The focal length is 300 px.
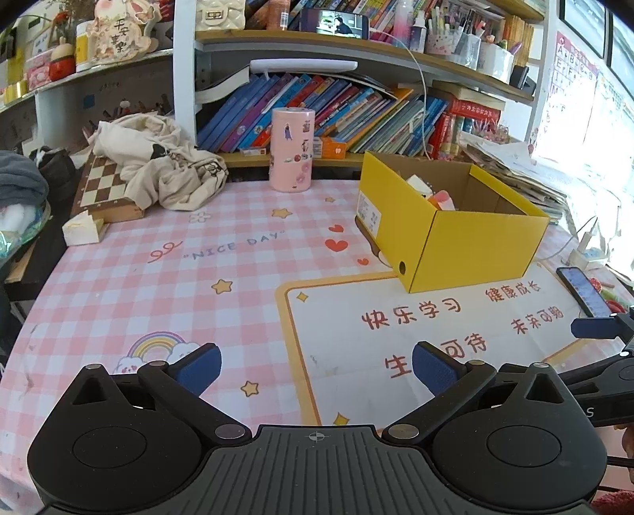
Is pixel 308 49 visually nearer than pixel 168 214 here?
No

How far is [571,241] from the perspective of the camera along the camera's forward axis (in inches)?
22.94

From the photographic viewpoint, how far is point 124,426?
53 millimetres

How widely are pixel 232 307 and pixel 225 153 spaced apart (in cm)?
46.2

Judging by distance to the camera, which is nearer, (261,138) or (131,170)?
(131,170)

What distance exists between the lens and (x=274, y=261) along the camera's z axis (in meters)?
0.393

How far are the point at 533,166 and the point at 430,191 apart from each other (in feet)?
1.881

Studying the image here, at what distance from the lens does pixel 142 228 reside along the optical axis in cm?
43.7

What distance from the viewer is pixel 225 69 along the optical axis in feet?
2.144

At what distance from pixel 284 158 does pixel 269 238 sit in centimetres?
19.0

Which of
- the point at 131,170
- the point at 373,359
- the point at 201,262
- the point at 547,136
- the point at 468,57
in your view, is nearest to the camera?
the point at 373,359

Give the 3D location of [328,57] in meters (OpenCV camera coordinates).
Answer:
(0.025, -0.542, 0.597)

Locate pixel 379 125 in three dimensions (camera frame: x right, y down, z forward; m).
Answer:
(0.156, -0.377, 0.677)

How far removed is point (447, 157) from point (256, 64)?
1.968 feet

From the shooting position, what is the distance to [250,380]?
25.3 centimetres

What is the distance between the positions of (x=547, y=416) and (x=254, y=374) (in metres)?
0.244

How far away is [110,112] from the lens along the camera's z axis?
562mm

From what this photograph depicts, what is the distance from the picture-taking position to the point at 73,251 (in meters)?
0.372

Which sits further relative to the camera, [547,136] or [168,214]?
[547,136]

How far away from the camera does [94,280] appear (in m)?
0.328

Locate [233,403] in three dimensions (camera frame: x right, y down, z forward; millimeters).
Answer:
(-74, 113, 232)

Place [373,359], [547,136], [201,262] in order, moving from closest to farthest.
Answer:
[373,359] < [201,262] < [547,136]

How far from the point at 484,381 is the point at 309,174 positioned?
54.9 centimetres
